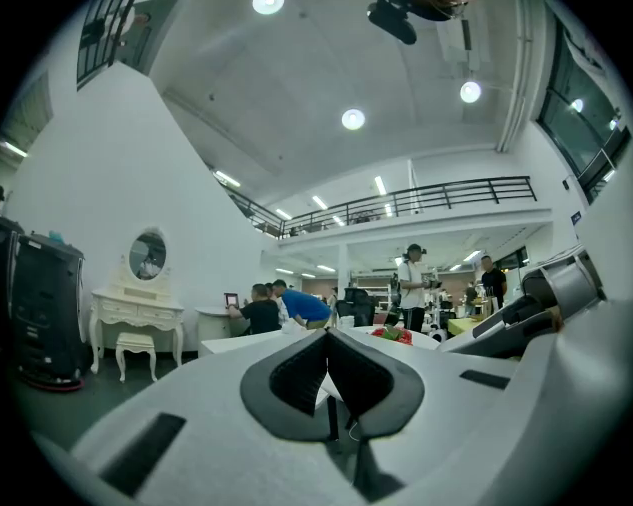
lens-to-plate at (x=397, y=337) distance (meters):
0.14
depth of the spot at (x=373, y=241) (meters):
3.67
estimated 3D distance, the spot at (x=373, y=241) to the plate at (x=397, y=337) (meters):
3.80
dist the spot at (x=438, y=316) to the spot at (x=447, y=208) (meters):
2.58
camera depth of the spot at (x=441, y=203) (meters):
3.03
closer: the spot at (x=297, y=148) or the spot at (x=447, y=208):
spot at (x=447, y=208)
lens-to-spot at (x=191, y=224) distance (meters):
1.79
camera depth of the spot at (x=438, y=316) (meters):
2.41
